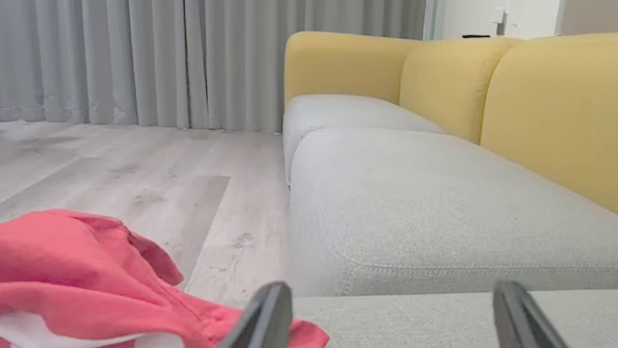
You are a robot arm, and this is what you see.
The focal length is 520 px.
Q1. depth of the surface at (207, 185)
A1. 223.1 cm

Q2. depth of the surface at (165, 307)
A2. 19.8 cm

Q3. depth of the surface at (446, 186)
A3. 88.2 cm

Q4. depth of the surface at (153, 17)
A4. 355.7 cm

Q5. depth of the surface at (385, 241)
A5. 67.0 cm

